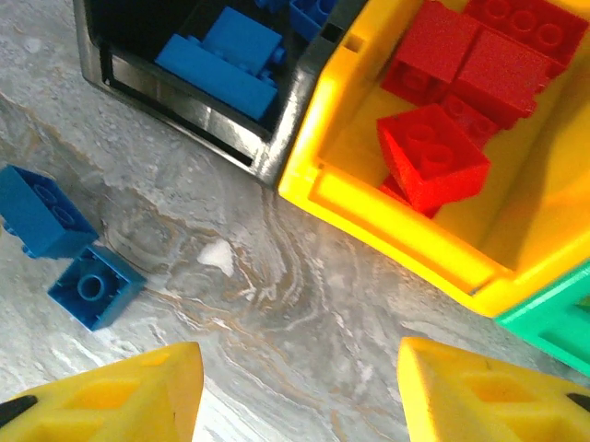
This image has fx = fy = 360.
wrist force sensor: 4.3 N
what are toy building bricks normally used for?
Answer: They're snapped together to build things in play.
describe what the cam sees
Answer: Yellow gripper fingers are over a grey marbled surface with two loose blue bricks, next to a black bin of blue bricks, a yellow bin of red bricks and part of a green bin.
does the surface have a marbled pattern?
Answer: Yes, the surface has a marbled pattern.
Tell which is farther away: the green bin located at column 553, row 317 or the spot at pixel column 25, row 217.
Answer: the spot at pixel column 25, row 217
What's the z-distance of the yellow bin located at column 387, row 217 from the camera (centimetres)?
Answer: 16.4 cm
Is the spot at pixel column 515, row 394 in excess of 20 cm from the lens? (Y/N)
Answer: N
Estimate the distance from the camera to the spot at pixel column 218, row 197. [centimetres]
Answer: 21.0 cm
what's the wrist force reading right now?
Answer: The wrist force sensor reads 4.3 N.
